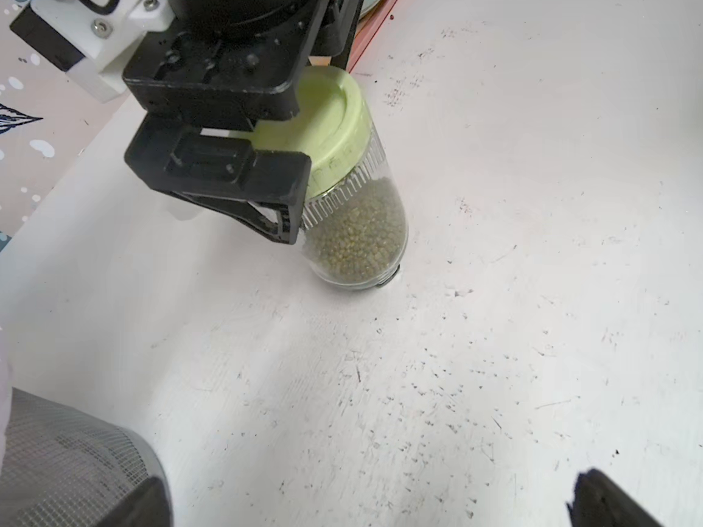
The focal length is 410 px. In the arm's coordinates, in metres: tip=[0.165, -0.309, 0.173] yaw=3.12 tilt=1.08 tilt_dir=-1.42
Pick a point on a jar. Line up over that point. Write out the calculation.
Jar: at (352, 240)
Spot straight below the gripper: (454, 525)
Gap right in the picture ~ -0.036 m
Gap up in the picture ~ 0.137 m
Picture right, in the arm's axes = (cos(yaw), sin(yaw)) = (cos(3.12), sin(3.12)) = (-1.000, 0.022)
Picture up, in the arm's axes = (-sin(yaw), cos(yaw)) = (-0.022, -1.000)
Move = gap right * picture right + gap up * picture up = -0.036 * (-1.000, 0.022) + 0.137 * (-0.022, -1.000) = (0.033, -0.138) m
Target = tip + move = (0.165, -0.309) + (0.033, -0.138) = (0.198, -0.447) m
Length of the move = sqrt(0.033**2 + (-0.138)**2) = 0.142 m
Lined up before the move (within 0.02 m)? 0.142 >= 0.02, so no
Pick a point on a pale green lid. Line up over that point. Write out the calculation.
Pale green lid: at (328, 130)
Spot straight below the gripper: (454, 525)
Gap right in the picture ~ -0.029 m
Gap up in the picture ~ 0.160 m
Picture right, in the arm's axes = (cos(yaw), sin(yaw)) = (cos(3.12), sin(3.12)) = (-1.000, 0.022)
Picture up, in the arm's axes = (-sin(yaw), cos(yaw)) = (-0.022, -1.000)
Move = gap right * picture right + gap up * picture up = -0.029 * (-1.000, 0.022) + 0.160 * (-0.022, -1.000) = (0.025, -0.161) m
Target = tip + move = (0.165, -0.309) + (0.025, -0.161) = (0.190, -0.470) m
Length of the move = sqrt(0.025**2 + (-0.161)**2) = 0.163 m
Lined up before the move (within 0.02 m)? 0.163 >= 0.02, so no
